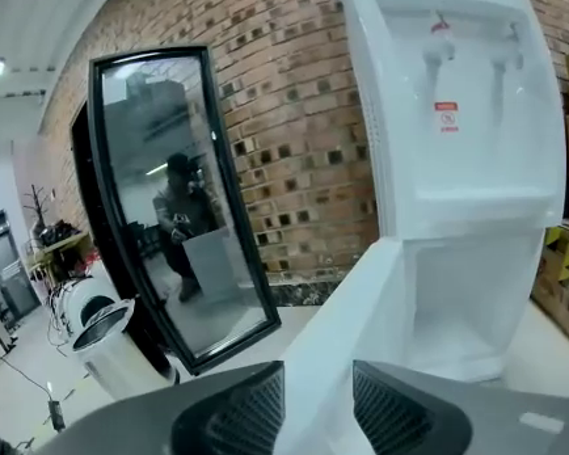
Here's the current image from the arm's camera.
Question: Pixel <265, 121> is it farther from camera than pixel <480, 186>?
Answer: yes

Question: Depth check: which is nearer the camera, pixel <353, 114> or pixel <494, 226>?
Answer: Pixel <494, 226> is nearer.

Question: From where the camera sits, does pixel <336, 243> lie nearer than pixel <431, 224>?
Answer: no

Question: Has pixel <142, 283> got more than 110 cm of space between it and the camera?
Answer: no

